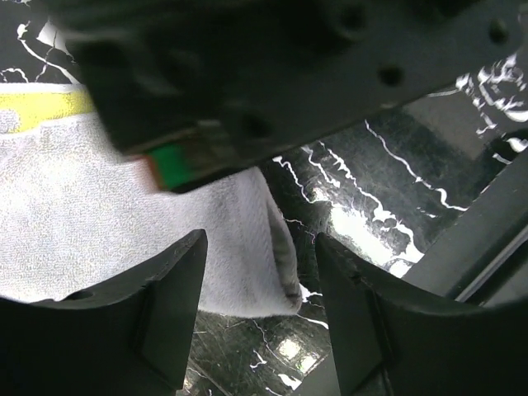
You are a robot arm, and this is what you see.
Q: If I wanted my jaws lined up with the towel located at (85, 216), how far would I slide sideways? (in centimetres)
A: 10.8 cm to the left to line up with the towel located at (85, 216).
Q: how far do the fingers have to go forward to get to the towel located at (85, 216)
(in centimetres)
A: Approximately 3.6 cm.
